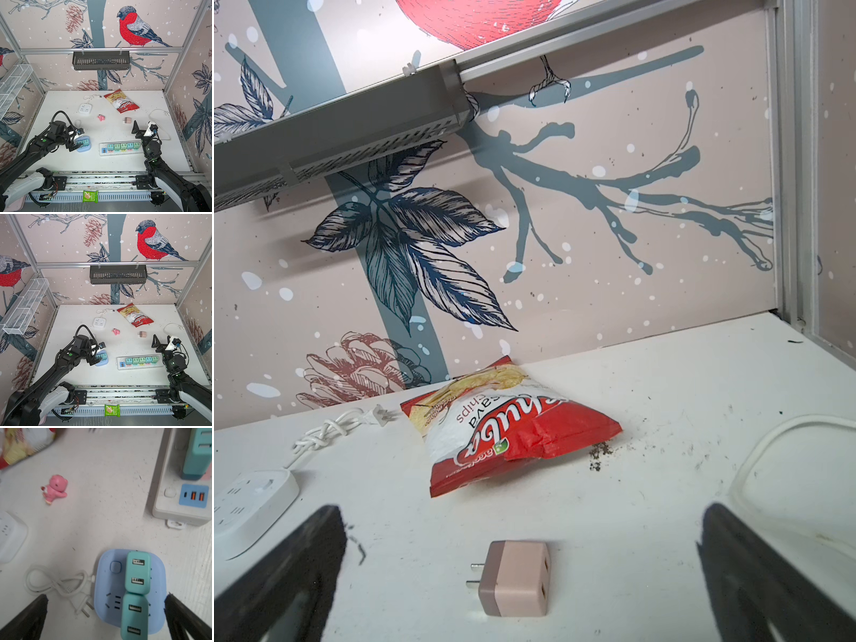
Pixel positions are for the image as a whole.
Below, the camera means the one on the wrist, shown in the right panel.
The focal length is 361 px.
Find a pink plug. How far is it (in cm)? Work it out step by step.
Position in the image: (514, 578)
Endpoints: (480, 578), (550, 579)
Span in pixels = √((550 - 480)² + (579 - 578)²) = 70 px
Physical span ≈ 5.1 cm
Distance = focal length · physical span / span in pixels = 361 · 5.1 / 70 = 26.3 cm
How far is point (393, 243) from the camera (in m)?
0.594
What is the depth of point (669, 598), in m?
0.244
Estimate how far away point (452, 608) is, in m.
0.277
